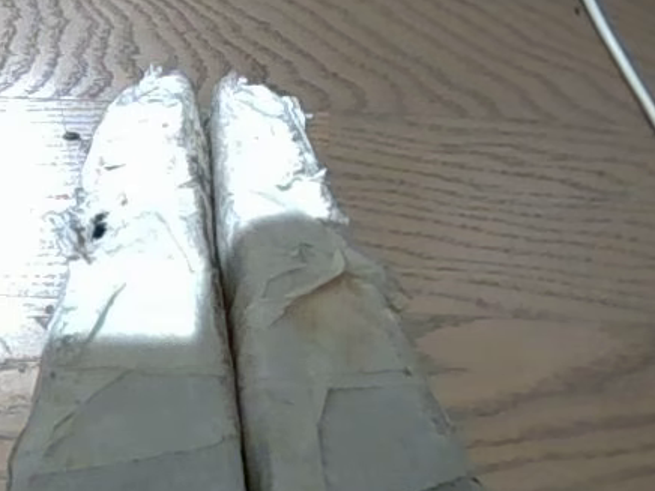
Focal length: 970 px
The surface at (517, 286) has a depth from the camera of 67.6 cm.
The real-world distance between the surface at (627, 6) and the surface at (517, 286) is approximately 20.7 cm.
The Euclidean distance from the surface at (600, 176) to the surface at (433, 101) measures 12.0 cm.
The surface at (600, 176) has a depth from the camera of 69.2 cm.
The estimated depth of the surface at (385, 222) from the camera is 66.1 cm.
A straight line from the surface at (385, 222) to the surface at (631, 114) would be 18.3 cm long.
